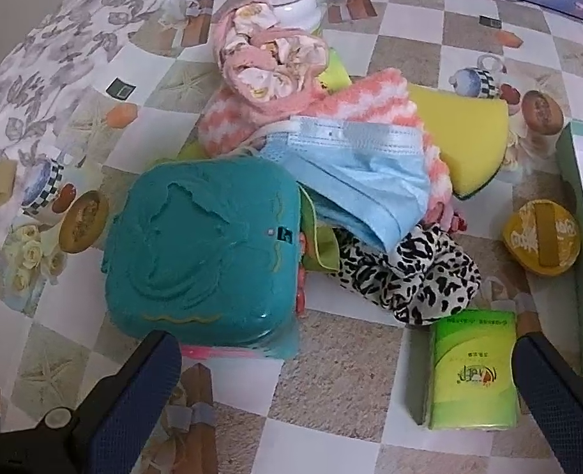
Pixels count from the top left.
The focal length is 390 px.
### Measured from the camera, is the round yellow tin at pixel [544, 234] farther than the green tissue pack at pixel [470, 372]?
Yes.

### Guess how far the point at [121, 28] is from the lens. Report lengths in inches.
16.0 in.

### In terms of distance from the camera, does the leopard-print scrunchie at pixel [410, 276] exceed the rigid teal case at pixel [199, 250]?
Yes.

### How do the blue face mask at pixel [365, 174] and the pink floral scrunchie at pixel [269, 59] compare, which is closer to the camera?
The blue face mask.

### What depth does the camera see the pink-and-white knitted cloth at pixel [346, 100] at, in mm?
199 mm.

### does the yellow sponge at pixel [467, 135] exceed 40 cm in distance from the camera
No.

